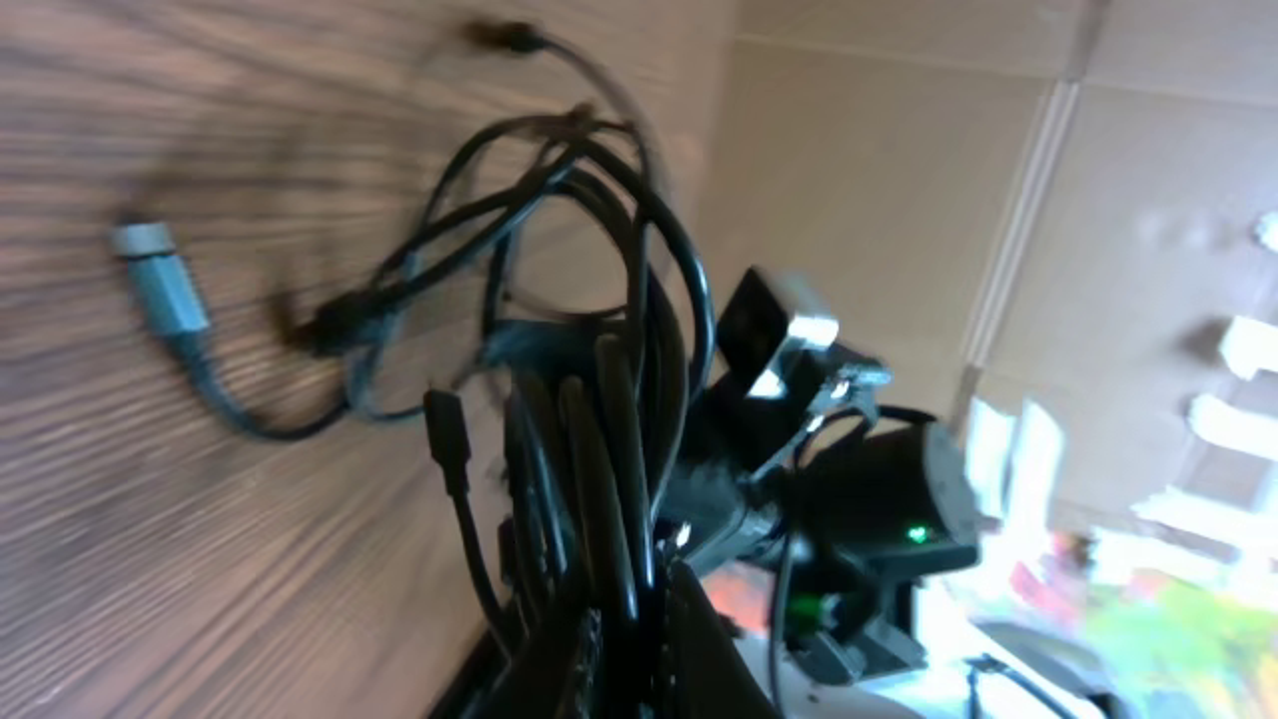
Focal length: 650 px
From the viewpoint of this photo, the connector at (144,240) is 15.2 centimetres away.
